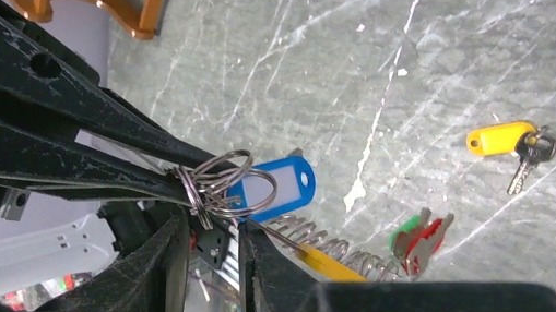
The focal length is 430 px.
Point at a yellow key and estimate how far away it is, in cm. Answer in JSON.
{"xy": [498, 139], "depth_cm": 33.6}
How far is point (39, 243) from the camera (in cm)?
48.8
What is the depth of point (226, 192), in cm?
15.8
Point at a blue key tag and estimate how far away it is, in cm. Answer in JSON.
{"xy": [292, 171], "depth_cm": 17.8}
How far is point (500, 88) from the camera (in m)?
0.332
